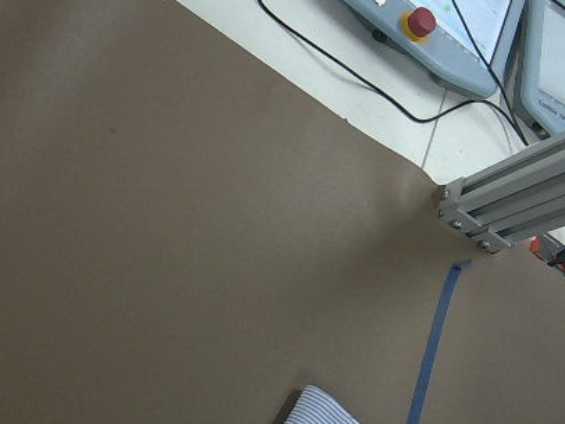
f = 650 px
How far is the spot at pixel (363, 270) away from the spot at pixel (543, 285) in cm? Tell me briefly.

~19.5 cm

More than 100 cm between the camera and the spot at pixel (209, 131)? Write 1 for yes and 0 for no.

0

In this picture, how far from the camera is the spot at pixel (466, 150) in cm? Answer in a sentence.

That's 72.7 cm.

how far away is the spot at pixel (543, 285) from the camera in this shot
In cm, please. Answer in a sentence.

It's roughly 56.6 cm from the lens.

